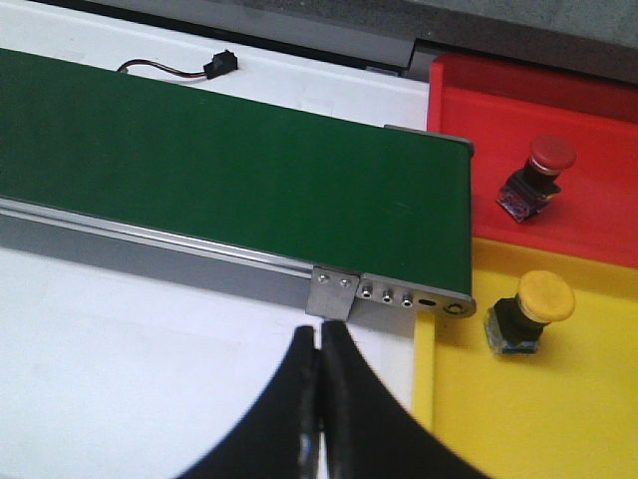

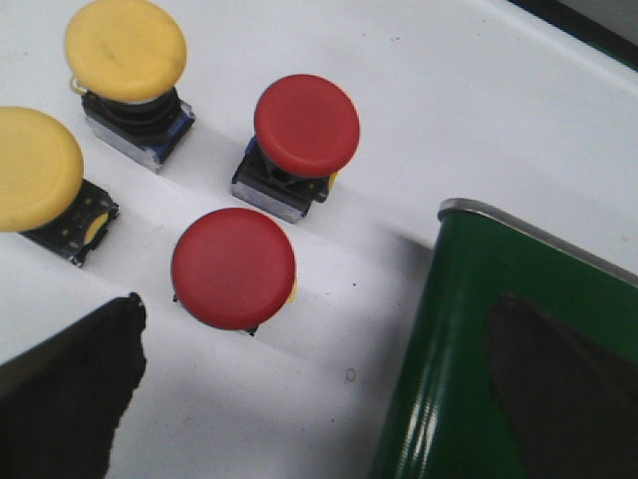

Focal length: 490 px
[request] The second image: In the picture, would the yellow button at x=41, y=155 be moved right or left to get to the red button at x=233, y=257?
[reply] right
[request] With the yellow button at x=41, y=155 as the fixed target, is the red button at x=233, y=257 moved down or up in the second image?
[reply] up
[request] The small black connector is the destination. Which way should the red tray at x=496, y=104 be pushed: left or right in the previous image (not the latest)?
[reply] left
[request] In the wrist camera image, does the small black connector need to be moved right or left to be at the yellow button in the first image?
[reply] right
